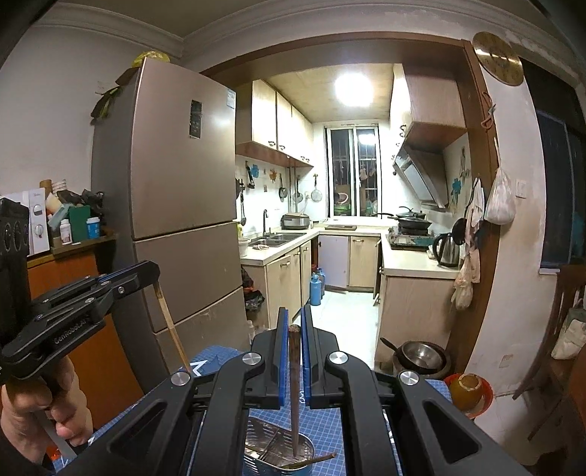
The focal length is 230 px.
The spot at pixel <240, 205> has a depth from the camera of 224.6 centimetres.
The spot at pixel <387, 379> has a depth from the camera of 6.4 centimetres.
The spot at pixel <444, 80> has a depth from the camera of 95.5 centimetres.
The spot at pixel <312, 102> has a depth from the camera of 238.9 centimetres.
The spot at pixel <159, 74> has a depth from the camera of 60.8 centimetres.
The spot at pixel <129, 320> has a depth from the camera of 79.9 centimetres.
